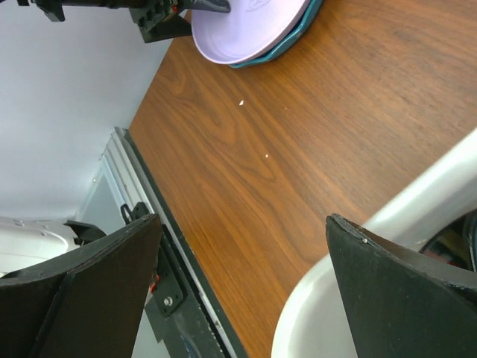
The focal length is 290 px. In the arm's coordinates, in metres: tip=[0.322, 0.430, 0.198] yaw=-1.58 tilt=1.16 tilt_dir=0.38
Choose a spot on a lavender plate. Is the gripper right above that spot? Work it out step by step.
Lavender plate: pixel (237, 36)
Spot straight below the gripper: (364, 221)
Error right in the image ≈ -0.140 m
Error up in the image ≈ 0.243 m
Image right, in the arm's axes = (cos(yaw), sin(yaw)) = (cos(-1.58), sin(-1.58)) = (-0.009, -1.000)
Image up, in the arm's axes = (-sin(yaw), cos(yaw)) = (1.000, -0.009)
Move = error right × image right + error up × image up = -0.140 × (-0.009, -1.000) + 0.243 × (1.000, -0.009) = (0.244, 0.138) m
Goal = tip + move = (0.322, 0.430) + (0.244, 0.138) = (0.566, 0.568) m
Distance to move = √(0.244² + 0.138²) = 0.280 m
Lined up (within 0.02 m)? 0.280 ≥ 0.02, so no
